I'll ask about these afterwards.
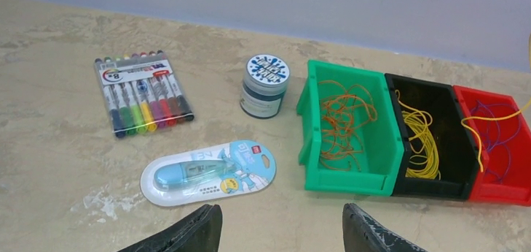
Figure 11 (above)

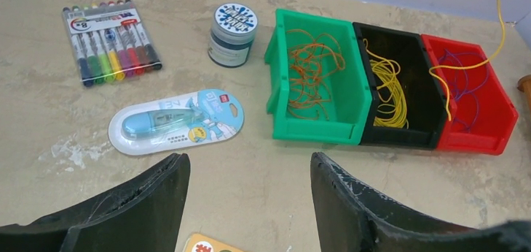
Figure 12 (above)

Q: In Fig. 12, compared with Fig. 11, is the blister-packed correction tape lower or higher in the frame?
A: higher
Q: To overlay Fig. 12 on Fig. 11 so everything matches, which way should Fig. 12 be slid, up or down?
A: down
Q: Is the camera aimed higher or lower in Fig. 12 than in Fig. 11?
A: lower
